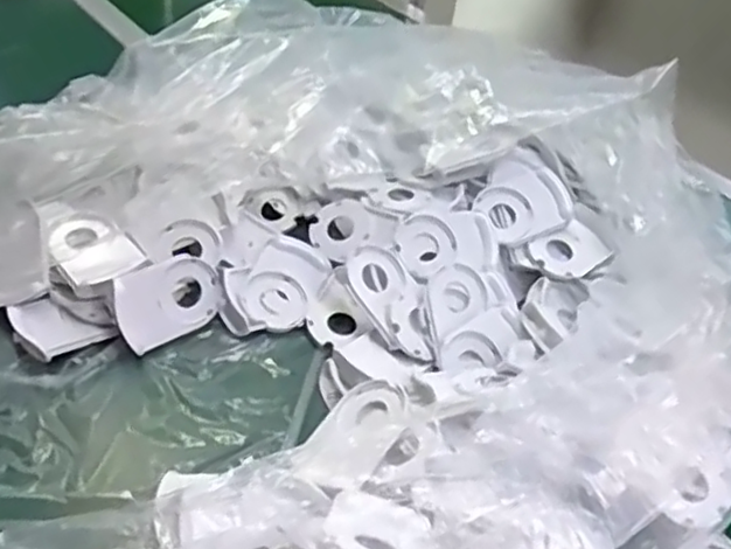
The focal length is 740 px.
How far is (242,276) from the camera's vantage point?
0.595 m

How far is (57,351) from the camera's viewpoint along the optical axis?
534mm

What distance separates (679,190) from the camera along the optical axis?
2.058ft

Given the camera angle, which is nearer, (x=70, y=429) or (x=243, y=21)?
(x=70, y=429)

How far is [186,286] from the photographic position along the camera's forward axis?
57.2 centimetres

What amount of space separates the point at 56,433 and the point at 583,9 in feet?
6.165

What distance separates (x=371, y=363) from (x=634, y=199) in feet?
0.876

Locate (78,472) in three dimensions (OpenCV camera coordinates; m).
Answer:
(-0.180, 0.125, 0.469)

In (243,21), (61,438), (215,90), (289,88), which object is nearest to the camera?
(61,438)

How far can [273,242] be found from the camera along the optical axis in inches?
24.34

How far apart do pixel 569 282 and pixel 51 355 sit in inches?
16.10

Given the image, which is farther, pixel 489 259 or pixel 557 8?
pixel 557 8

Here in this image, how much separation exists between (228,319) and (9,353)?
0.157 meters

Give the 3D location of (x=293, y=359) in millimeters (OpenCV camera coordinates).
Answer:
(-54, 64, 564)

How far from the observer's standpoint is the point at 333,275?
61.2 cm

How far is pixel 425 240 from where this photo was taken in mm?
607

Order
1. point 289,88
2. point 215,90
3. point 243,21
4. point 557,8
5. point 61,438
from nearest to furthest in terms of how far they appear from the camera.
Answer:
point 61,438
point 215,90
point 289,88
point 243,21
point 557,8

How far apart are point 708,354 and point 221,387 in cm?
33.7

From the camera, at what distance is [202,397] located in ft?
1.717

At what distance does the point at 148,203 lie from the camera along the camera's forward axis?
594 millimetres

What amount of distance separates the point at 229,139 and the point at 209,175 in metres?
0.043

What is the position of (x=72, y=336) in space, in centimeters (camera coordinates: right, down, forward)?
(-21.4, 4.6, 54.6)

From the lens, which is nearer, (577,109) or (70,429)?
(70,429)
